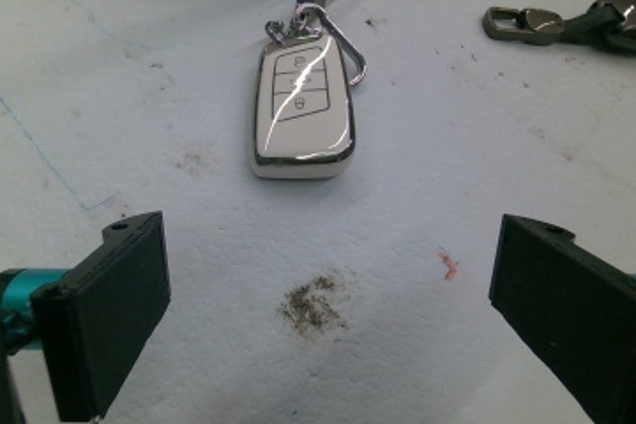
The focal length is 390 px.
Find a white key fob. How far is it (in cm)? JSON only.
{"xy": [302, 143], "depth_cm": 14.5}
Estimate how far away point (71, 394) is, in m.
0.064
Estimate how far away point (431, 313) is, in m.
0.140
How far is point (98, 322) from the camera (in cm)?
6.7
